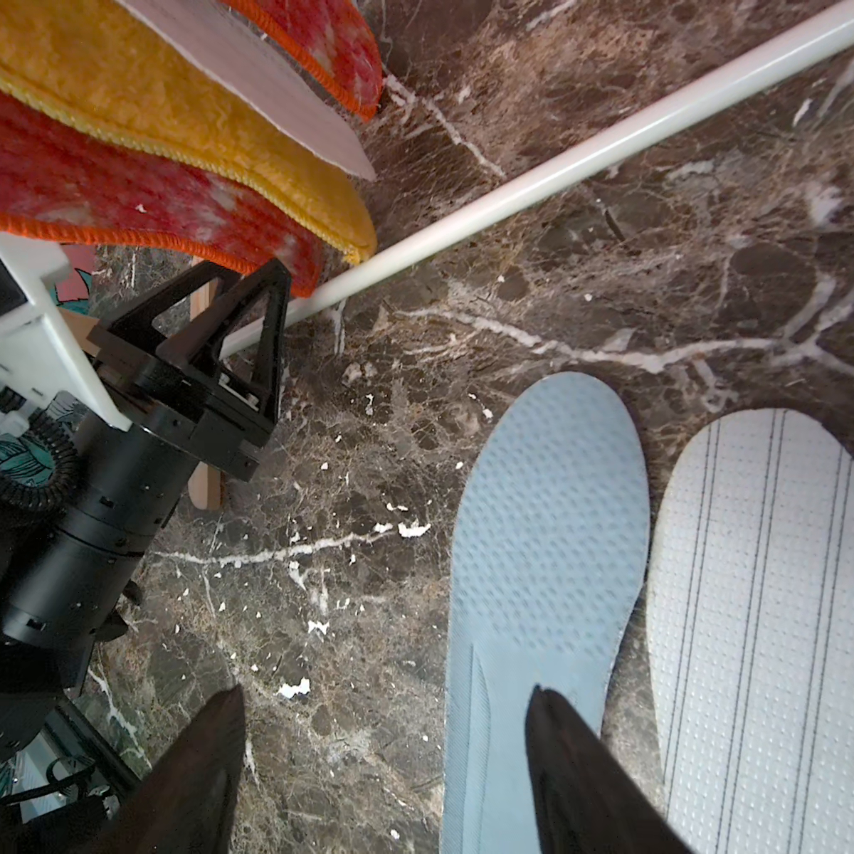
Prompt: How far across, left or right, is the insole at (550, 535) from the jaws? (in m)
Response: Probably 0.075 m to the right.

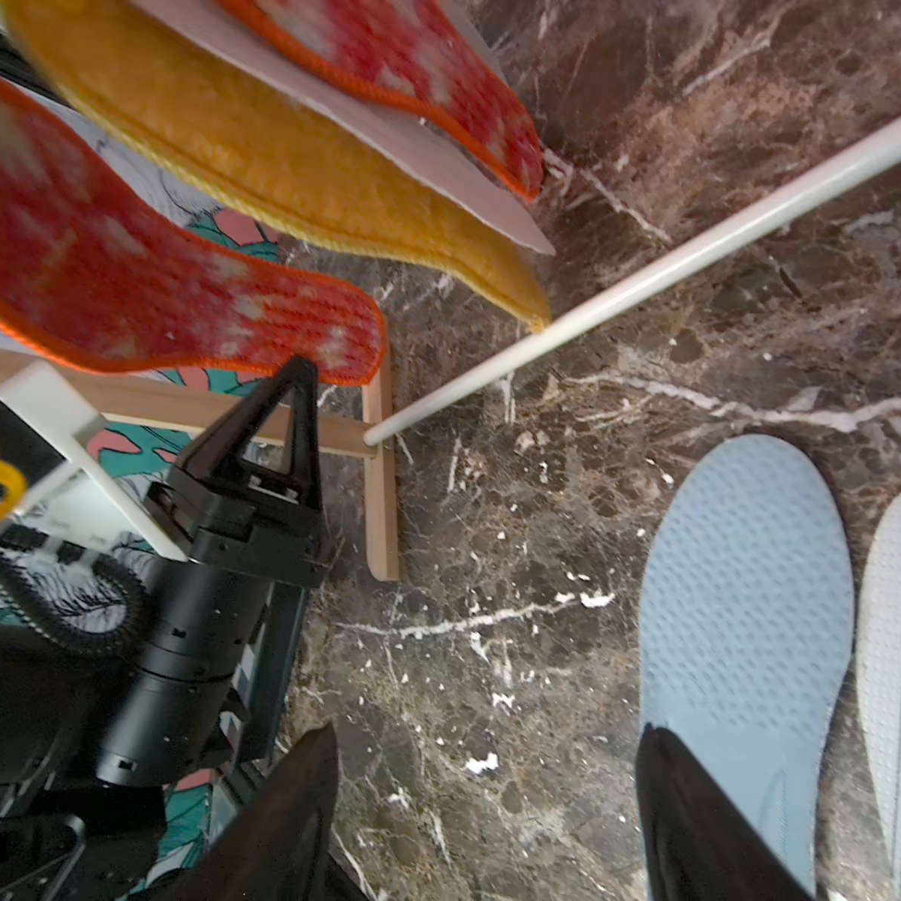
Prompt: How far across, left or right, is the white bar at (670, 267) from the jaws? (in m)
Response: Probably 0.087 m to the right.

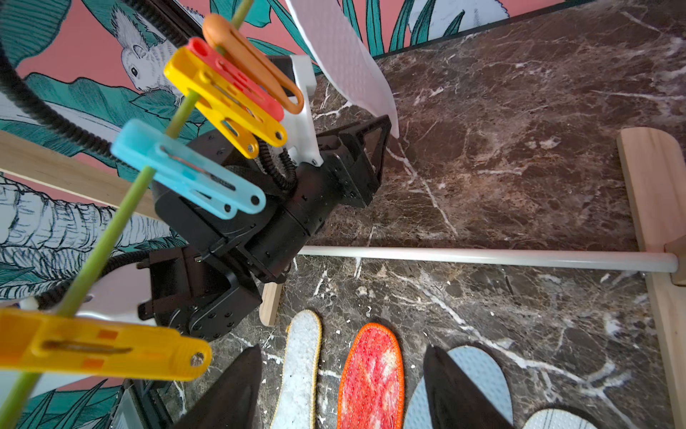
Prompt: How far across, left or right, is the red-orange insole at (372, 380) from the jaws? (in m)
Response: Probably 0.035 m to the right.

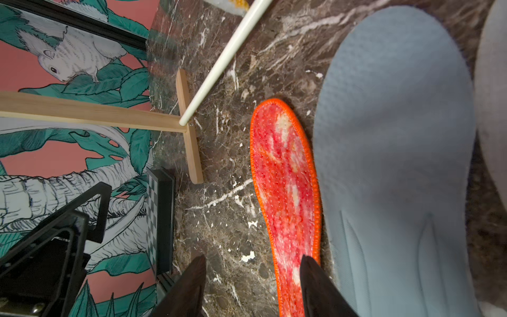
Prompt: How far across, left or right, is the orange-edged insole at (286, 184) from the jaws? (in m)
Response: Probably 0.033 m to the right.

